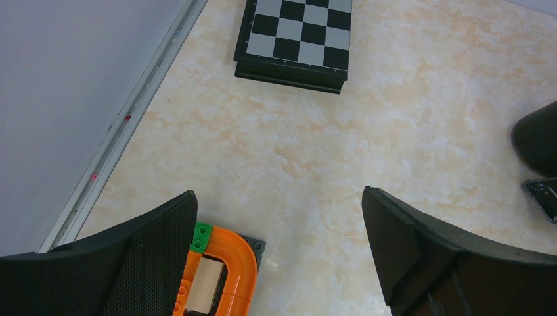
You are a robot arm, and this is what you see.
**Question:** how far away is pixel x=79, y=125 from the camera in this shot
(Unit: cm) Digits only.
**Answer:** 36.3

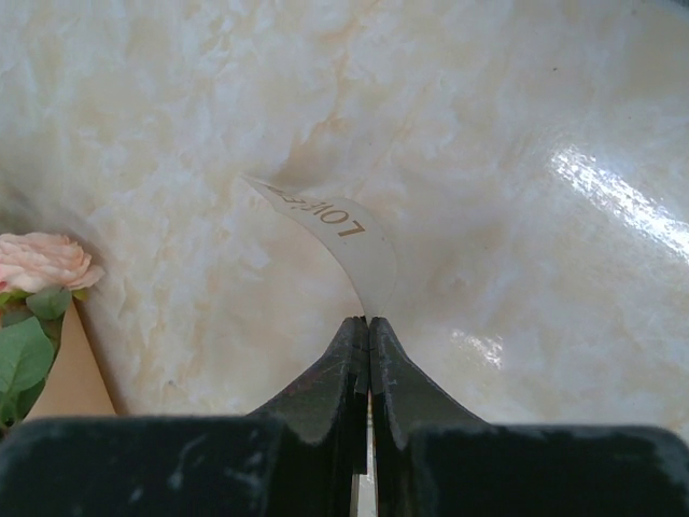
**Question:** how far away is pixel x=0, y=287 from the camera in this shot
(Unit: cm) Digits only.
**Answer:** 27.8

